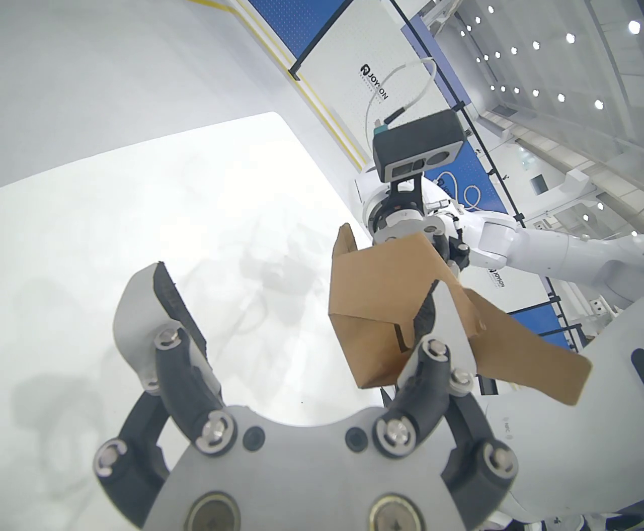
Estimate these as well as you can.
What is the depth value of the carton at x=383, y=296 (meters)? 0.156 m
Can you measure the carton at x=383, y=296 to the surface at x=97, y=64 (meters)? 1.629 m
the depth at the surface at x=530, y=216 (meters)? 4.231 m
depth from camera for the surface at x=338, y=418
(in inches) 15.8 in
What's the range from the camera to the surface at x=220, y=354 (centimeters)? 29.6 cm
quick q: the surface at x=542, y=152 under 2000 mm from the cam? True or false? false
